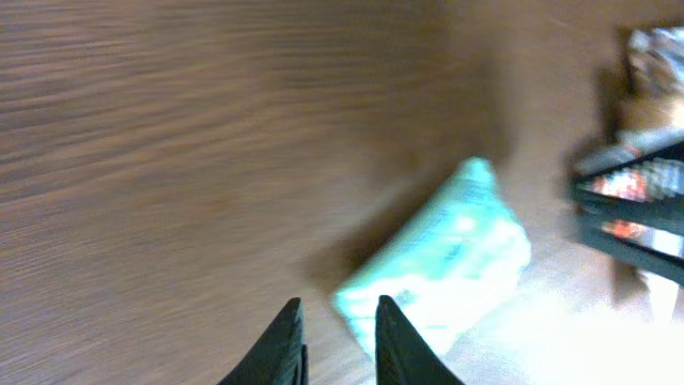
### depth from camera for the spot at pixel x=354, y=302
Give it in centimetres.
18.0

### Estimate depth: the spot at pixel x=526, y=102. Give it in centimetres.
26.7

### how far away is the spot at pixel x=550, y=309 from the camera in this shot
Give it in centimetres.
29.4

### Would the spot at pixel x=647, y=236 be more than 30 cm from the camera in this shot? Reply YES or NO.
NO

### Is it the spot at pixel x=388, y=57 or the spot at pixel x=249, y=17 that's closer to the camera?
spot at pixel x=249, y=17

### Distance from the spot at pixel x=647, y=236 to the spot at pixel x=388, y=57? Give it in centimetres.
16.6

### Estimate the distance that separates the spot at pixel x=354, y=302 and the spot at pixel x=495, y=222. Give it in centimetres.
9.8

